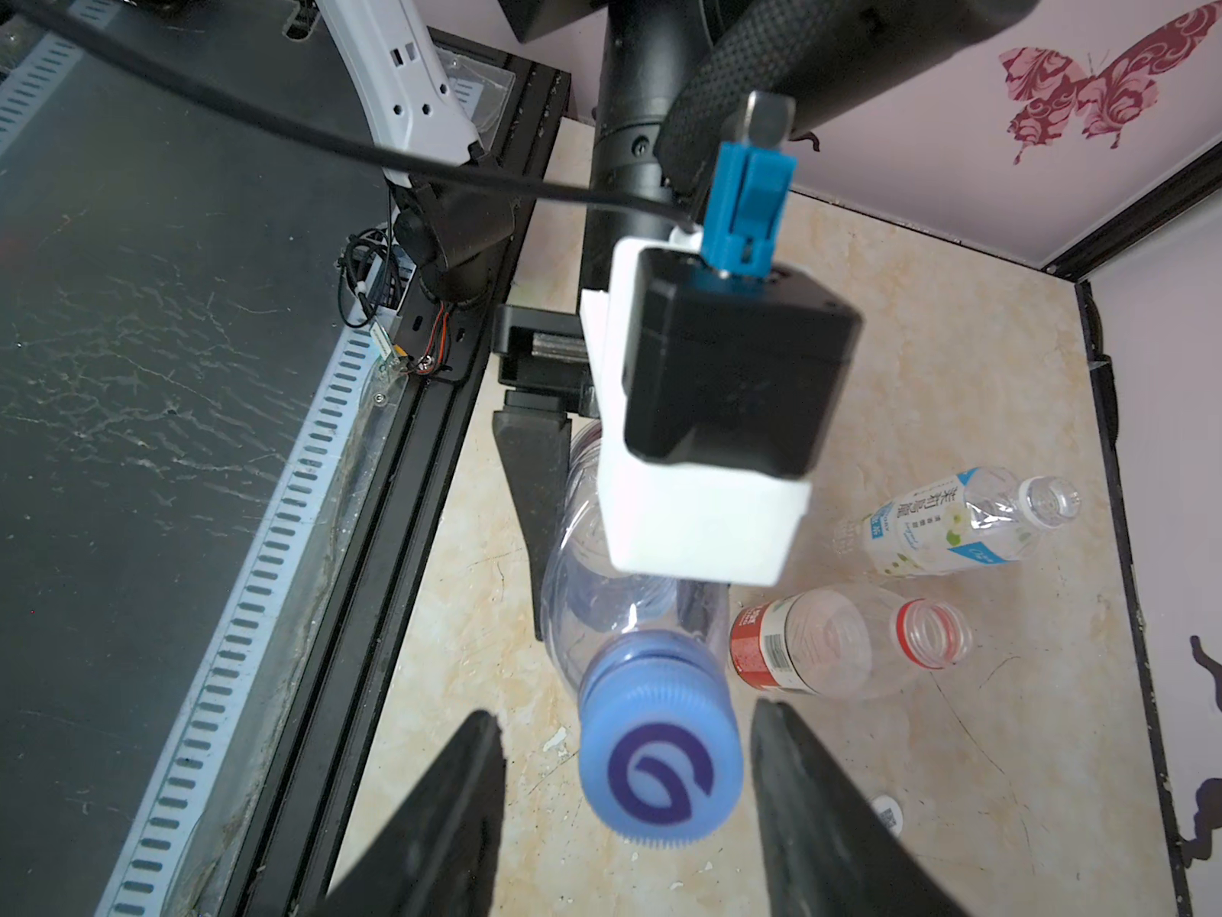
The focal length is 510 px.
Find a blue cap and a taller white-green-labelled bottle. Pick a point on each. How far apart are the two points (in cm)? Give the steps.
Blue cap: pixel (658, 727), depth ~ 8.8 cm
Taller white-green-labelled bottle: pixel (974, 520), depth ~ 33.6 cm
Difference in the image plane ~ 22.2 cm
Depth difference = 33.6 - 8.8 = 24.8 cm
Total distance = sqrt(difference in the image plane**2 + depth difference**2) = sqrt(22.2**2 + 24.8**2) = 33.3 cm
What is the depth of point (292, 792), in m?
0.362
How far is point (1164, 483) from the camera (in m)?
0.575
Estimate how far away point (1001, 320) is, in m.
0.638
